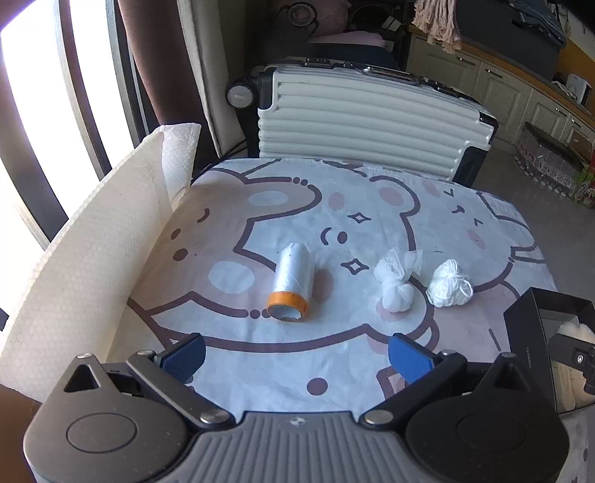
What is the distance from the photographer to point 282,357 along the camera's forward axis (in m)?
0.293

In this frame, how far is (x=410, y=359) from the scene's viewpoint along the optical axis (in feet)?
0.363

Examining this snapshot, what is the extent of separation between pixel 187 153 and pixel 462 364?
18.76 inches

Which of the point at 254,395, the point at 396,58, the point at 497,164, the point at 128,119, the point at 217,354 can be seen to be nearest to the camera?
the point at 254,395

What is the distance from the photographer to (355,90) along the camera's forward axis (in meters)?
0.400

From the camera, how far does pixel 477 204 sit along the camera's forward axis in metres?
0.478

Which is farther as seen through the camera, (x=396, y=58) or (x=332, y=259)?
(x=396, y=58)

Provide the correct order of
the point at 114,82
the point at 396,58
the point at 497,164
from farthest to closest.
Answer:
the point at 497,164
the point at 396,58
the point at 114,82

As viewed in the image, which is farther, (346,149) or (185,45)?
(346,149)

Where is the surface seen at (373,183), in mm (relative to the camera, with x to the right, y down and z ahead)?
(143, -164, 485)

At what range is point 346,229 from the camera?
412 millimetres

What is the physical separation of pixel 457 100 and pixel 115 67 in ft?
2.140

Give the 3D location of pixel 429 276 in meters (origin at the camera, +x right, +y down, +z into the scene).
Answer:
(0.190, 0.008, 0.365)

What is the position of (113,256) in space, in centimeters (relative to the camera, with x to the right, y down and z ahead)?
(-22.3, -1.9, 28.5)

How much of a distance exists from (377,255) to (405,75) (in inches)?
15.55

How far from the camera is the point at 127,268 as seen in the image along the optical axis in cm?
32.7

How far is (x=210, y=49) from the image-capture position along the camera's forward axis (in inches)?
12.83

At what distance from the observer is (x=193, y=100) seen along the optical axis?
1.317 feet

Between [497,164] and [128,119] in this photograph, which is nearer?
[128,119]

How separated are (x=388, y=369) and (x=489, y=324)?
0.175 m

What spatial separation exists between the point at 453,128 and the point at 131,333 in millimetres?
639

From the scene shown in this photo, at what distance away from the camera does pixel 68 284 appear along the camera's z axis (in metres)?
0.214

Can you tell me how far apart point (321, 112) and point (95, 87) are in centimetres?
41.3
